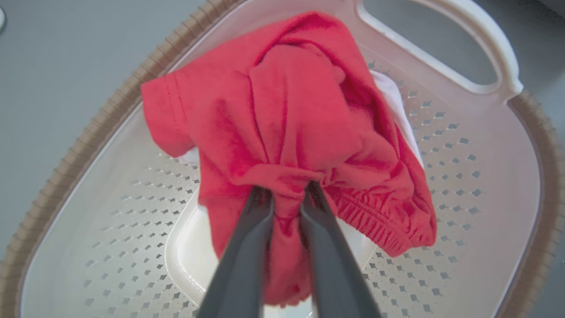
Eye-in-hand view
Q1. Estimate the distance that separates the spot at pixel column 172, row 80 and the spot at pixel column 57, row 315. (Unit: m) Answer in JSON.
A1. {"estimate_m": 0.161}

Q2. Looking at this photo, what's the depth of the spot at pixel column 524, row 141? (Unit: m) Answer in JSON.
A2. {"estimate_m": 0.133}

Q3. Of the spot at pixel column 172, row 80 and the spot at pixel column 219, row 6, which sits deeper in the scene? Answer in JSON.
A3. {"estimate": "spot at pixel column 219, row 6"}

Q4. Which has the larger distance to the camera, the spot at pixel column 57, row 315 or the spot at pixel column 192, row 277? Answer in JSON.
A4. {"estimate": "spot at pixel column 192, row 277"}

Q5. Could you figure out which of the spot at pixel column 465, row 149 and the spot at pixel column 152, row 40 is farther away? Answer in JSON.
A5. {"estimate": "spot at pixel column 152, row 40"}

